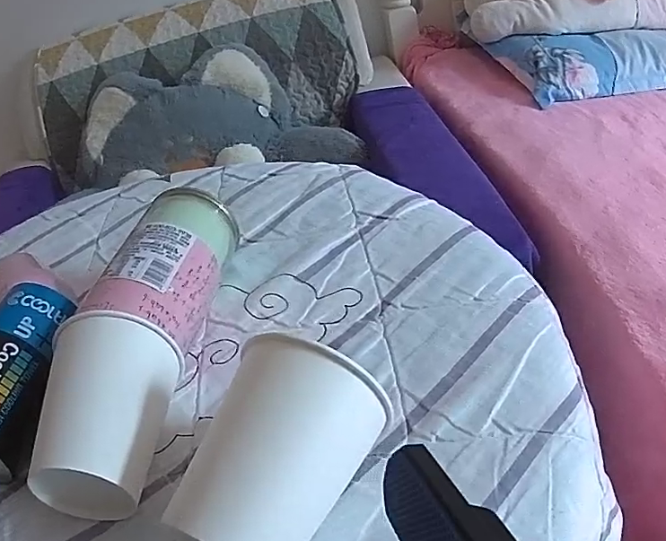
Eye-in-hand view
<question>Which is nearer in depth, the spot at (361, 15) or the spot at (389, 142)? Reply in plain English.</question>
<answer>The spot at (389, 142) is nearer the lens.</answer>
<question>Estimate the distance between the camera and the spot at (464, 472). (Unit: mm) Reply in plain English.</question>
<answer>It's about 235 mm away.</answer>
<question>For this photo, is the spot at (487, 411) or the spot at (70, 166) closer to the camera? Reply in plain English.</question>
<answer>The spot at (487, 411) is closest.</answer>
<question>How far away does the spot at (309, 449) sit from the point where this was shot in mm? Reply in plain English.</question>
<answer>Estimated at 198 mm.</answer>
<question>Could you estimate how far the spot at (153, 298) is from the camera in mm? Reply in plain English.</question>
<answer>Approximately 282 mm.</answer>
